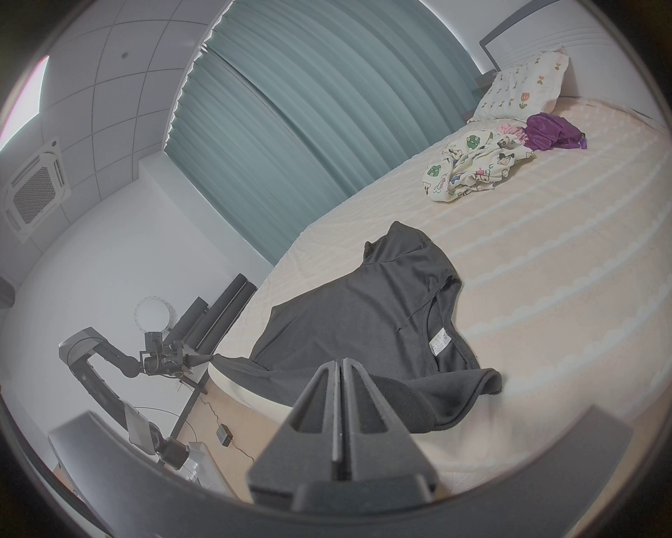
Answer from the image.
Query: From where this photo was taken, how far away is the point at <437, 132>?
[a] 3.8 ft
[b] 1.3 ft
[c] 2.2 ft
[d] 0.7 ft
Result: a
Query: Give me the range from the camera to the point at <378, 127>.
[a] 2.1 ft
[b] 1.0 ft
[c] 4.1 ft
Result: c
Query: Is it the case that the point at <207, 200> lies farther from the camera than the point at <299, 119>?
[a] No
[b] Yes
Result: b
